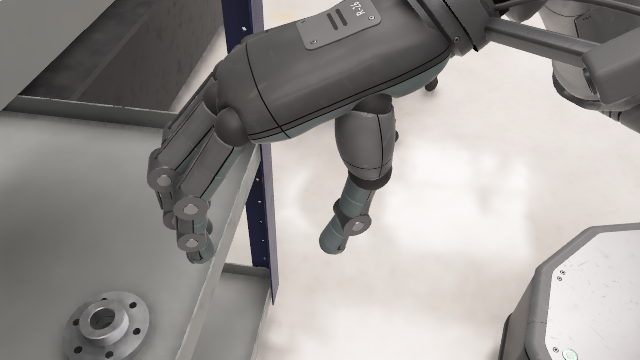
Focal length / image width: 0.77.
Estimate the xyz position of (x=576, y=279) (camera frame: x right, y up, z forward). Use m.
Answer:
(0.422, -0.164, 0.813)

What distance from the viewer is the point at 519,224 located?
1242mm

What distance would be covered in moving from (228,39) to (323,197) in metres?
0.735

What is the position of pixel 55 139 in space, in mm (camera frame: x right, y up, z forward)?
(-369, 56, 688)

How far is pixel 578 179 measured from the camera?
1.367 m

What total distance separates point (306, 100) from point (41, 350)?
0.400 metres

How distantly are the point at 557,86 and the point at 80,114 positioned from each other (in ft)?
2.045

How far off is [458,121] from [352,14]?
1.364 metres

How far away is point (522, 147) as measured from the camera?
1460 mm

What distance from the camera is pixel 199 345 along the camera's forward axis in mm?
836

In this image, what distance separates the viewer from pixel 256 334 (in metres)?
0.853

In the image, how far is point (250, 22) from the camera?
532mm

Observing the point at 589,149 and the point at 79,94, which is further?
the point at 589,149

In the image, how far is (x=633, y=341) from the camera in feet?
2.414

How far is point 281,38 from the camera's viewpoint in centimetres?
25.7

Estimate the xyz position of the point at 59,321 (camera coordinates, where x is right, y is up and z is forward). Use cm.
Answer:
(-25.8, -14.0, 49.0)

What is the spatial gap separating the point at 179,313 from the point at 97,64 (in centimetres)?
81.9

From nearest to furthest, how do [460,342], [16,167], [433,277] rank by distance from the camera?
[16,167]
[460,342]
[433,277]

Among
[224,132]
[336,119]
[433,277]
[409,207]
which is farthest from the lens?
[409,207]

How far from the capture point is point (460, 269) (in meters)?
1.139

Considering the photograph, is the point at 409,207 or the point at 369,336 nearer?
the point at 369,336

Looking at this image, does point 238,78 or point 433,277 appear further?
point 433,277

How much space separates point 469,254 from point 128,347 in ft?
2.911
